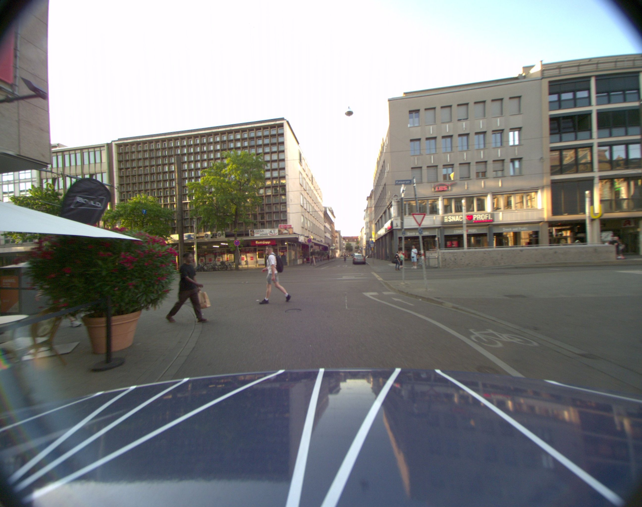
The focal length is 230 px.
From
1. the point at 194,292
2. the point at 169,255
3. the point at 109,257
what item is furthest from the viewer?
the point at 194,292

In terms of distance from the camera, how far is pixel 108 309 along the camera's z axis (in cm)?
330

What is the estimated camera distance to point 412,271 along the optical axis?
17.6 metres

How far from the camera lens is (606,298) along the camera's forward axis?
627cm

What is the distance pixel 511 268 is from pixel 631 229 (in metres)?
26.4

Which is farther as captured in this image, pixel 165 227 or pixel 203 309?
pixel 165 227

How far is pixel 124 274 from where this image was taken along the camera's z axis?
131 inches

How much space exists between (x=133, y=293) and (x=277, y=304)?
437 cm

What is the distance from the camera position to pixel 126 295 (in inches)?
133

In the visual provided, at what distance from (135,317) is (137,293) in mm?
578

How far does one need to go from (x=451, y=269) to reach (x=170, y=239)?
3019 cm

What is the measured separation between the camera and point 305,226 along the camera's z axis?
3424 cm

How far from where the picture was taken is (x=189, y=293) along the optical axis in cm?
531

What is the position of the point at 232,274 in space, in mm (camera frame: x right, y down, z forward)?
(-8218, 1739, 20671)

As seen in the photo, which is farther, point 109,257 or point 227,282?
point 227,282

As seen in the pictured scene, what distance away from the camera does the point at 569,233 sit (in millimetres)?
26624

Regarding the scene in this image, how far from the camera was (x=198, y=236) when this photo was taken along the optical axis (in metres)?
28.5

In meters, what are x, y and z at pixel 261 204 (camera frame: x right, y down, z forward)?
(-6.28, -5.28, 23.32)

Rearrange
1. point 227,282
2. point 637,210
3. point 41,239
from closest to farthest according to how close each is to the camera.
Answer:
1. point 41,239
2. point 227,282
3. point 637,210

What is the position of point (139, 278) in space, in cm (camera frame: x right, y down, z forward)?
(-285, 35, 351)

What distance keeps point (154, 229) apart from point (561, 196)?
1705 inches

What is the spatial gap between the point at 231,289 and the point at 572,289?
1365 centimetres

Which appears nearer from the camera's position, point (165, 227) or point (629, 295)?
point (629, 295)
